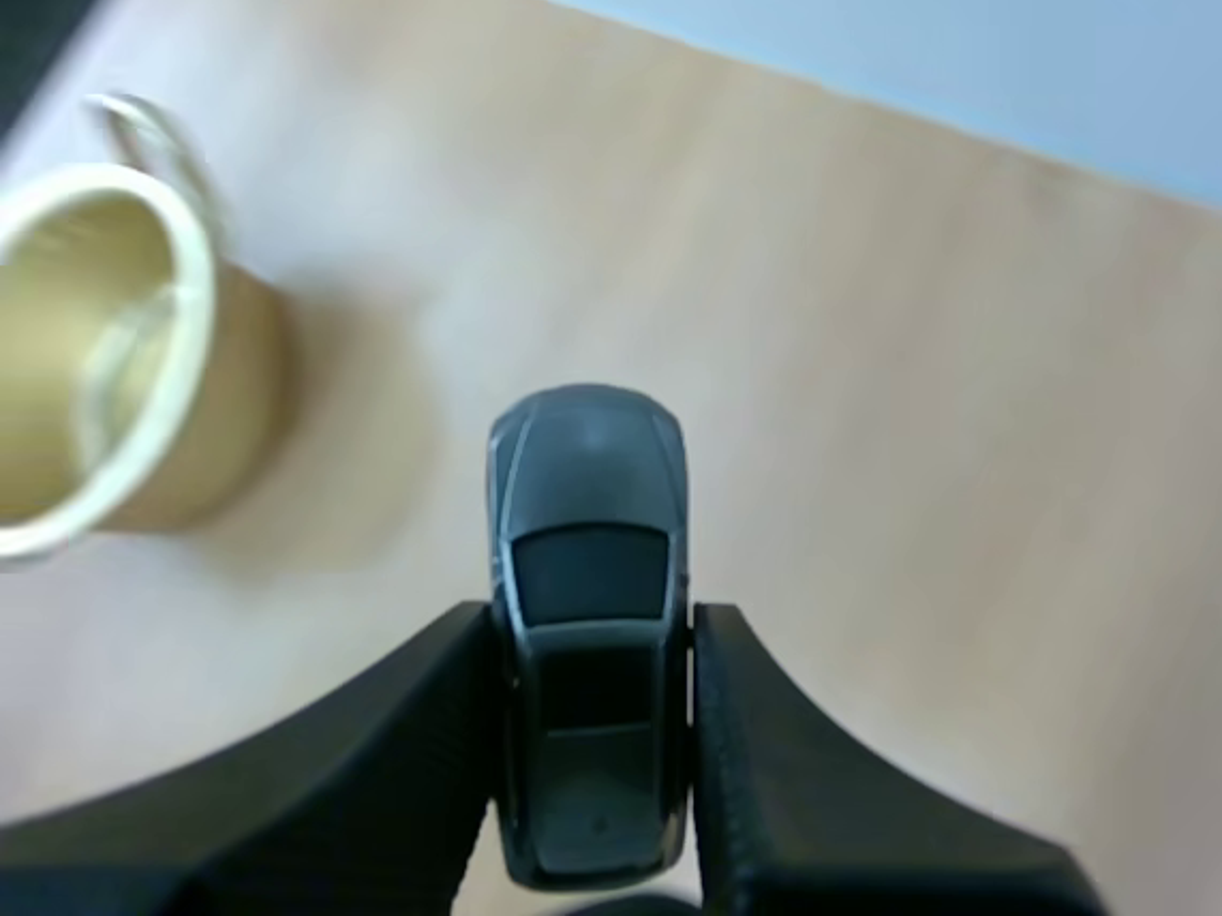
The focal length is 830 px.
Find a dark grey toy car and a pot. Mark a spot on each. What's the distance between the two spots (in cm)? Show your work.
Dark grey toy car: pixel (589, 617), depth ≈ 10.4 cm
Pot: pixel (97, 347), depth ≈ 40.7 cm
Offset in the image plane ≈ 28.7 cm
Depth offset = 40.7 − 10.4 = 30.3 cm
Distance = √(offset in the image plane² + depth offset²) = √(28.7² + 30.3²) = 41.7 cm
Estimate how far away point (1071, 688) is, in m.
0.244
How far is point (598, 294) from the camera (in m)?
0.336
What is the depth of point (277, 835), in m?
0.057
